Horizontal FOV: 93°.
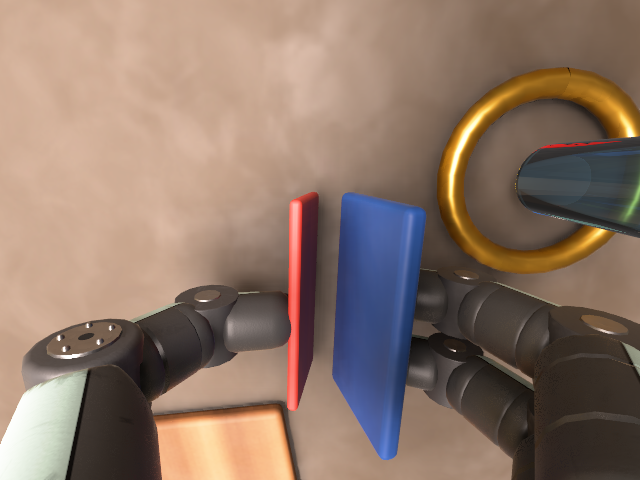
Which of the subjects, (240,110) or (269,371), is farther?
(269,371)

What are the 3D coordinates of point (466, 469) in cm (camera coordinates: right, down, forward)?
(9.0, 14.2, 18.8)

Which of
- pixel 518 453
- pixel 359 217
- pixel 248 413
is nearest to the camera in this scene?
pixel 518 453

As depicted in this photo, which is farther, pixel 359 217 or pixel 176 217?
pixel 176 217

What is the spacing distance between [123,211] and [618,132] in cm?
23.0

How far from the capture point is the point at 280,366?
17.2cm

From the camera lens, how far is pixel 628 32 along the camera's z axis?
0.128m

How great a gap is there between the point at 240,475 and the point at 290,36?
235 mm

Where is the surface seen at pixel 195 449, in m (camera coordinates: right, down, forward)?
(-0.072, 0.121, 0.176)

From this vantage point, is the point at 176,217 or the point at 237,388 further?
the point at 237,388

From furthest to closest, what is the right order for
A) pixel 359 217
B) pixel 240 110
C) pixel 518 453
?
pixel 240 110 → pixel 359 217 → pixel 518 453

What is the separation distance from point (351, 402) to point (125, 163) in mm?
153

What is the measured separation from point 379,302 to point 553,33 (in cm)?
13.7

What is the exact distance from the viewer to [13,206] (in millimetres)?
153

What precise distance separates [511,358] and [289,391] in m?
0.085

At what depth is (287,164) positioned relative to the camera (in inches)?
5.70

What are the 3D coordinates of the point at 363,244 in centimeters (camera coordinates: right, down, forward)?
(1.6, 0.2, 11.5)

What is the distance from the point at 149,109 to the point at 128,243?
0.067 meters

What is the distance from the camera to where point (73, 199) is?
151 mm

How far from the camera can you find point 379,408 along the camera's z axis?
110 millimetres

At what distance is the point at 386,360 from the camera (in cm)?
10.4

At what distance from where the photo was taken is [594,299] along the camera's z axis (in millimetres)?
158

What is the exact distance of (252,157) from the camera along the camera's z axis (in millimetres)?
144
